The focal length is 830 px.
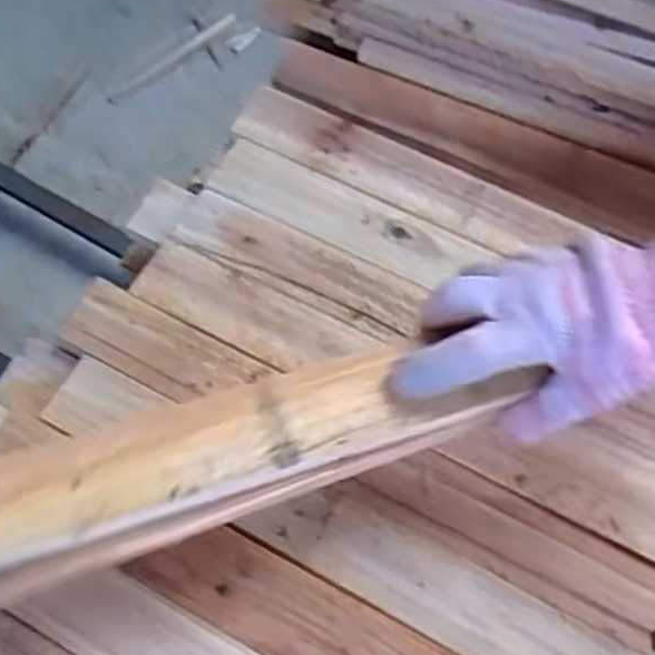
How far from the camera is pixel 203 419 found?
17.33 inches

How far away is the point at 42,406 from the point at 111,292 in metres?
0.09

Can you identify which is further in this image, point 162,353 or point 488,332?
point 162,353

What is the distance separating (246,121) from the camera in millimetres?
641

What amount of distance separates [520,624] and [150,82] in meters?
2.27

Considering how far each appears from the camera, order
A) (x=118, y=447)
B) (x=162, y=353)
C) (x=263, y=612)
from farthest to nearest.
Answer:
(x=162, y=353)
(x=263, y=612)
(x=118, y=447)

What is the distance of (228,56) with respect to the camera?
2.49 m

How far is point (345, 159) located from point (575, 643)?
0.36 metres

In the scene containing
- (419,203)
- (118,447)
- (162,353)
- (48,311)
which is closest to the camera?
(118,447)

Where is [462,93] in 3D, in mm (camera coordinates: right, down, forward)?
(104, -183, 658)

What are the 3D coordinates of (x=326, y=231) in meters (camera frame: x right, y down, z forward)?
(-0.001, -0.070, 0.606)

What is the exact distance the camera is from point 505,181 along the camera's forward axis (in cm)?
64.7

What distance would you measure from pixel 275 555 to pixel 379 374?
13.0cm

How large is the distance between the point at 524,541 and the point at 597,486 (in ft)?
0.20

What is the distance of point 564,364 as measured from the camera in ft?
1.46

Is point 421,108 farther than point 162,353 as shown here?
Yes

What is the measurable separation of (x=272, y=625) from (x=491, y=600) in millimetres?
130

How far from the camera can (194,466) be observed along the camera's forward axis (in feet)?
1.39

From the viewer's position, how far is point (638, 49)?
608 mm

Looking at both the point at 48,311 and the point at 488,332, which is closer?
the point at 488,332

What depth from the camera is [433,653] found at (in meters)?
0.48

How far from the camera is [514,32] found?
2.091 feet

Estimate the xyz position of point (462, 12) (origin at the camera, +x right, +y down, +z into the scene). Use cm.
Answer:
(10.2, -23.9, 64.2)
